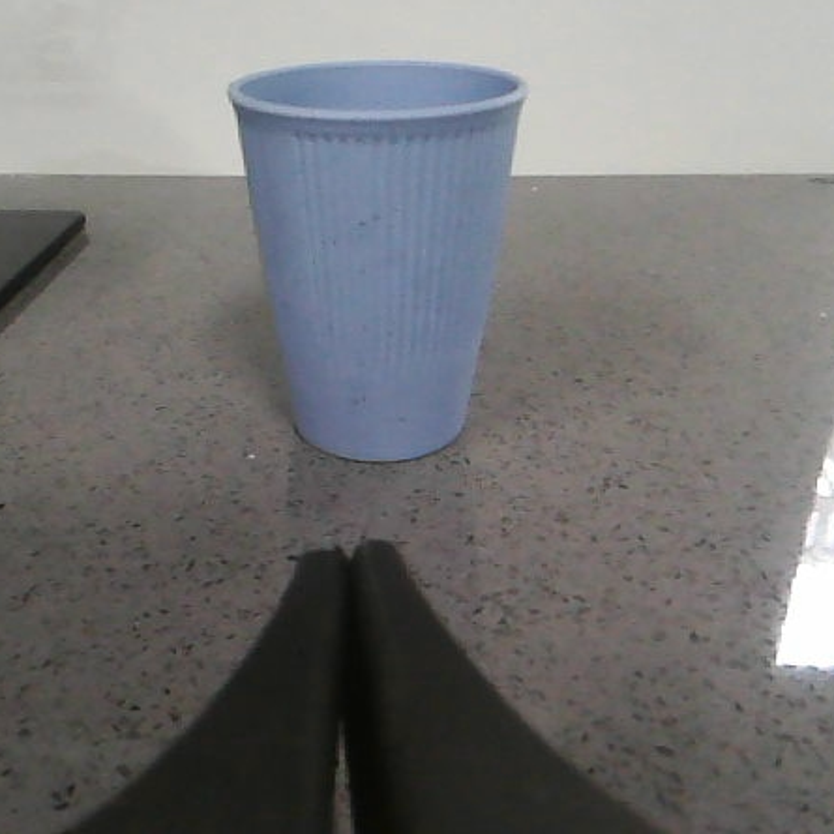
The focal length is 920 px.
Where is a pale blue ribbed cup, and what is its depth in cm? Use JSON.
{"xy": [377, 160], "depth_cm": 22.7}
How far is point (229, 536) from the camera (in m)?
0.248
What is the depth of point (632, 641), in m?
0.213
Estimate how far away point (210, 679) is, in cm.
20.4
